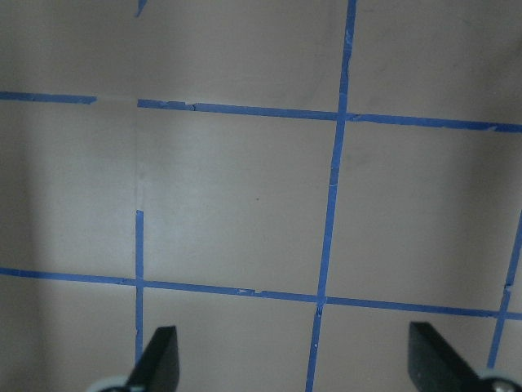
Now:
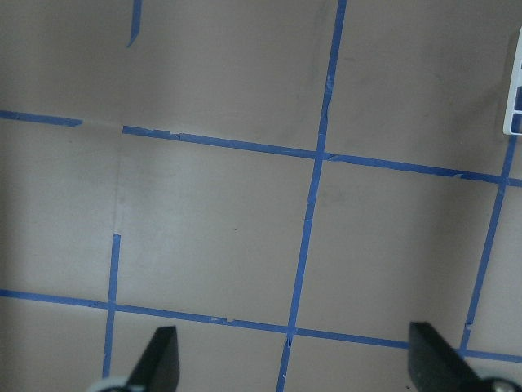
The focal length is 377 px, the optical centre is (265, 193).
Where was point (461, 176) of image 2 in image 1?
[495, 129]
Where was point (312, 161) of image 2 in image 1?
[334, 123]
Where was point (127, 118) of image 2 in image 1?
[141, 92]
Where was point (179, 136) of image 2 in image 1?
[194, 106]
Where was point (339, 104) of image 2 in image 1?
[360, 59]
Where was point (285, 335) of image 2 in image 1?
[315, 304]
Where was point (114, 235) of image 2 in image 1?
[137, 212]
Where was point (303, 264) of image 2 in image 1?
[330, 231]
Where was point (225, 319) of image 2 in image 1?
[253, 291]
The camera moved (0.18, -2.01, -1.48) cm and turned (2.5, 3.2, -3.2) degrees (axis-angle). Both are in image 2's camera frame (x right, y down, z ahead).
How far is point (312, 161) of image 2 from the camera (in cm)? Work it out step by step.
Same point in image 1: (334, 123)
Lens distortion: small
Corrected for the turn = (334, 123) rotated by (-2.5, -3.2, 3.2) degrees = (315, 144)
Parallax in y = 144 - 161 = -17 px
Pixels from centre = 144 - 193 = -49 px
Depth = (focal length · move down - pixels from centre · move ahead) / parallax = (377 · (-2.01) - (-49) · (-1.48)) / (-17) = (-757.77 - 72.52) / (-17) = -830.29 / (-17) = 48.8 cm
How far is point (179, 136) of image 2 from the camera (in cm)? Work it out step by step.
Same point in image 1: (194, 106)
Lens distortion: small
Corrected for the turn = (194, 106) rotated by (-2.5, -3.2, 3.2) degrees = (177, 118)
Parallax in y = 118 - 136 = -18 px
Pixels from centre = 118 - 193 = -75 px
Depth = (focal length · move down - pixels from centre · move ahead) / parallax = (377 · (-2.01) - (-75) · (-1.48)) / (-18) = (-757.77 - 111) / (-18) = -868.77 / (-18) = 48.3 cm
